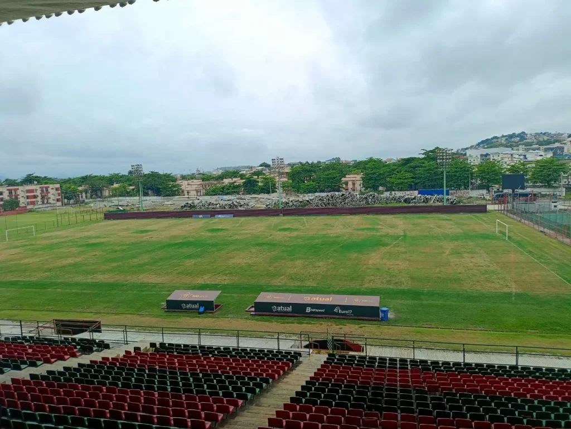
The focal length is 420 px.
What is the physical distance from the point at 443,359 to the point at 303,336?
6.69 m

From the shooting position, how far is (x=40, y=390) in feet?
35.4

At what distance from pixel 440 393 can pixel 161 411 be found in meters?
7.51

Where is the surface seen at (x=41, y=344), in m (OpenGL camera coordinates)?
(-10.59, -5.64, -18.23)

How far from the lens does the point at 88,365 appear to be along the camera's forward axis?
14.2m

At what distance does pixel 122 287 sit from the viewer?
3097 cm

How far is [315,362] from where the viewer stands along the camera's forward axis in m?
16.1

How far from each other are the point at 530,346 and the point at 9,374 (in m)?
20.2

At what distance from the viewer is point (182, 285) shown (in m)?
30.8

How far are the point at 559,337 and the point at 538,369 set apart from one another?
5.70 metres

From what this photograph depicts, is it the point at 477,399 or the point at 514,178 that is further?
the point at 514,178

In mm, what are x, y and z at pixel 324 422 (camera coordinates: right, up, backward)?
(850, -4562, -9211)

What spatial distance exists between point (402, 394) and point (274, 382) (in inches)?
160

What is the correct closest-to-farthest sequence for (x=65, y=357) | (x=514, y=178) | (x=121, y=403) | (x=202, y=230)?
(x=121, y=403), (x=65, y=357), (x=202, y=230), (x=514, y=178)

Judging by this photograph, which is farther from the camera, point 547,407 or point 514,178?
point 514,178

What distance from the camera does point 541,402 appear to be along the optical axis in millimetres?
10633

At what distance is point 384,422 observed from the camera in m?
8.92

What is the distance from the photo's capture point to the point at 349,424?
8.84 m

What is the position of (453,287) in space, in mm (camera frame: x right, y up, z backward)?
(11036, -4774, -27656)

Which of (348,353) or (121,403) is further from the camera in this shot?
(348,353)

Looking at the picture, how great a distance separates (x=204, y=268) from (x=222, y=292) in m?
7.22

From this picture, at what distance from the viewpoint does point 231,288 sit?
29.6 m

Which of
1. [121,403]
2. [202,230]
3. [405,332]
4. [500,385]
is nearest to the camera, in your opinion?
[121,403]
